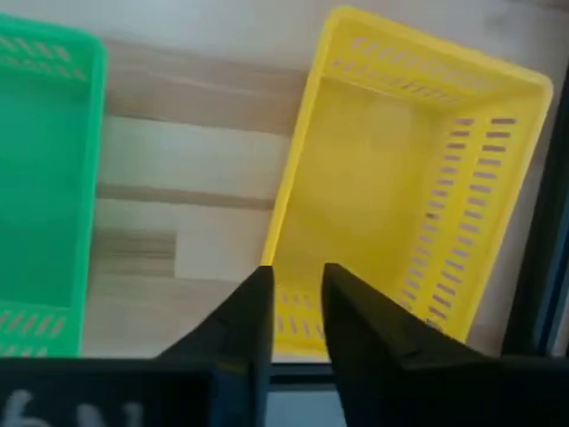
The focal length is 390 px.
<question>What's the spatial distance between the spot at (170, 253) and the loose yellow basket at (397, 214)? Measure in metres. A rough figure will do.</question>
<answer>About 0.14 m, straight-line.</answer>
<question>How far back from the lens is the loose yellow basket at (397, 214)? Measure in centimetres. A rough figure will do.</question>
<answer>It's about 25 cm away.</answer>
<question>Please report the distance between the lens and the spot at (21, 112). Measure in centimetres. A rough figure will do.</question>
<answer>I'd say 18 cm.</answer>
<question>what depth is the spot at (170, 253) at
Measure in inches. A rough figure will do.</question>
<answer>The camera is 9 in from the spot at (170, 253).</answer>
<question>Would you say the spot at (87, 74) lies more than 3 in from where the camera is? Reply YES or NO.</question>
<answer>YES</answer>
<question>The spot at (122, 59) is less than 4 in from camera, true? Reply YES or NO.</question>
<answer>NO</answer>
